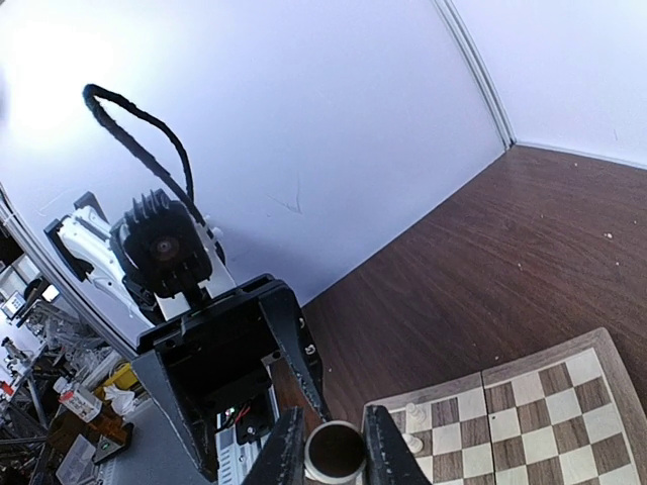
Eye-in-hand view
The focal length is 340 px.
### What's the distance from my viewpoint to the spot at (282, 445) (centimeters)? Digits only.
7.0

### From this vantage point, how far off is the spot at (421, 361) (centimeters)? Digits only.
41.1

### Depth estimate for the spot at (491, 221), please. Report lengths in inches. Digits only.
21.4

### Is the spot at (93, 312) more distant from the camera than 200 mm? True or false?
true

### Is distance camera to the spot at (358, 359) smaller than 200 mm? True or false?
false

